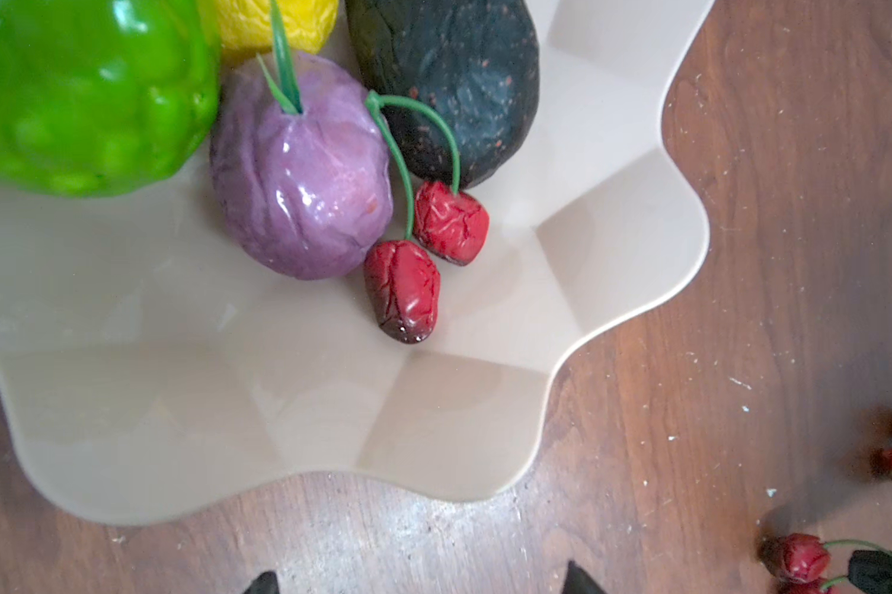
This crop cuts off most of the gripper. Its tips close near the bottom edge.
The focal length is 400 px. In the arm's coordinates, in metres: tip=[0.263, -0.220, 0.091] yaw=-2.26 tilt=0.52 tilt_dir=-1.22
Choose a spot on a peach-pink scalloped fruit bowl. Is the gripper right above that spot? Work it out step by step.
Peach-pink scalloped fruit bowl: at (233, 392)
Where the gripper would land: (369, 479)
Gap right in the image ~ -0.047 m
Gap up in the image ~ 0.041 m
Image right, in the arm's axes = (cos(yaw), sin(yaw)) = (cos(-2.26), sin(-2.26)) = (-0.636, -0.772)
Image up, in the arm's axes = (-sin(yaw), cos(yaw)) = (0.772, -0.636)
Move = gap right * image right + gap up * image up = -0.047 * (-0.636, -0.772) + 0.041 * (0.772, -0.636) = (0.062, 0.010) m
New position = tip + move = (0.263, -0.220) + (0.062, 0.010) = (0.325, -0.210) m
Length of the move = sqrt(0.062**2 + 0.010**2) = 0.063 m
Lined up (within 0.02 m)? 0.063 >= 0.02, so no
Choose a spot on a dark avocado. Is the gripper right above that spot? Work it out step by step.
Dark avocado: at (449, 72)
Where the gripper would land: (369, 479)
Gap right in the image ~ 0.015 m
Gap up in the image ~ 0.126 m
Image right, in the arm's axes = (cos(yaw), sin(yaw)) = (cos(-2.26), sin(-2.26)) = (-0.636, -0.772)
Image up, in the arm's axes = (-sin(yaw), cos(yaw)) = (0.772, -0.636)
Move = gap right * image right + gap up * image up = 0.015 * (-0.636, -0.772) + 0.126 * (0.772, -0.636) = (0.088, -0.092) m
New position = tip + move = (0.263, -0.220) + (0.088, -0.092) = (0.351, -0.312) m
Length of the move = sqrt(0.088**2 + (-0.092)**2) = 0.127 m
Lined up (within 0.02 m)? 0.127 >= 0.02, so no
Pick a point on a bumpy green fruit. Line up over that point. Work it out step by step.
Bumpy green fruit: at (31, 84)
Where the gripper would land: (369, 479)
Gap right in the image ~ -0.072 m
Gap up in the image ~ 0.097 m
Image right, in the arm's axes = (cos(yaw), sin(yaw)) = (cos(-2.26), sin(-2.26)) = (-0.636, -0.772)
Image up, in the arm's axes = (-sin(yaw), cos(yaw)) = (0.772, -0.636)
Move = gap right * image right + gap up * image up = -0.072 * (-0.636, -0.772) + 0.097 * (0.772, -0.636) = (0.121, -0.006) m
New position = tip + move = (0.263, -0.220) + (0.121, -0.006) = (0.384, -0.226) m
Length of the move = sqrt(0.121**2 + (-0.006)**2) = 0.121 m
Lined up already (within 0.02 m)? 0.121 >= 0.02, so no
